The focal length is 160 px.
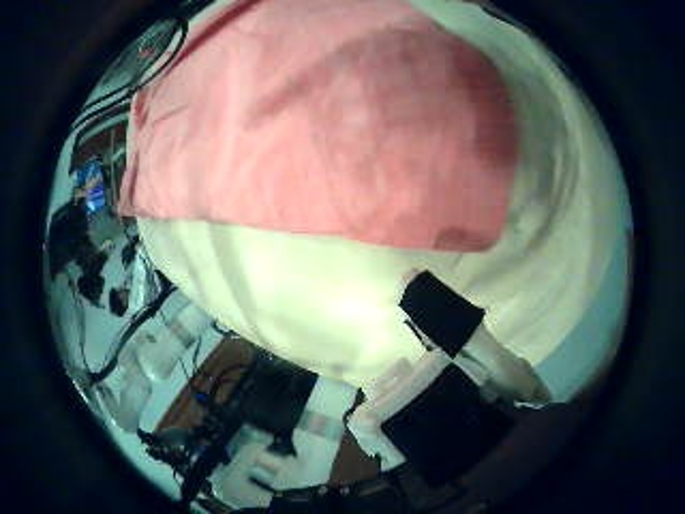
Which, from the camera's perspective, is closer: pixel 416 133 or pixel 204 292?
pixel 416 133

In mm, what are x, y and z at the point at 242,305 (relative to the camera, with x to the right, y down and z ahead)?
(-151, 85, 231)

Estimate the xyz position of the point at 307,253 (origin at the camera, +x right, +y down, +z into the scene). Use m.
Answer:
(-0.025, 0.001, 0.134)

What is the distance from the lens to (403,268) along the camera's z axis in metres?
0.11

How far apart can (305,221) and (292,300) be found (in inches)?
3.92

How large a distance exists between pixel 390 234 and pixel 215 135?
0.18 m

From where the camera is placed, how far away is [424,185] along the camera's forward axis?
0.08 m

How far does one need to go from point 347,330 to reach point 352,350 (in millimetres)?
44

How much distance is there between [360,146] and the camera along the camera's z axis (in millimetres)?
83

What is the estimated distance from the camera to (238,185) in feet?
0.40

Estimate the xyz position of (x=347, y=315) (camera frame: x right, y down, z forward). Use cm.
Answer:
(1.1, 6.4, 15.7)

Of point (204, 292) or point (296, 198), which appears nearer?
point (296, 198)

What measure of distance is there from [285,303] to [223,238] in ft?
0.35

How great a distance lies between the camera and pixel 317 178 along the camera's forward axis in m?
0.10

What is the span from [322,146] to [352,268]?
0.09m

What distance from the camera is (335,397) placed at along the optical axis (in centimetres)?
25.2

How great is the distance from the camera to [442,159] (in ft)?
0.23

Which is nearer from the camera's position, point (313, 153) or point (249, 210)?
point (313, 153)

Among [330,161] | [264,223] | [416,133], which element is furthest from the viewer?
[264,223]

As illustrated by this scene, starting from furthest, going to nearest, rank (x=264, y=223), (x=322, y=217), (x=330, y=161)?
(x=264, y=223), (x=322, y=217), (x=330, y=161)

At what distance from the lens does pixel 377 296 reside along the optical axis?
13.3 centimetres

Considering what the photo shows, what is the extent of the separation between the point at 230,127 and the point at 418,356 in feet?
0.99

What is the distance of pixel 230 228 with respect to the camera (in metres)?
0.15
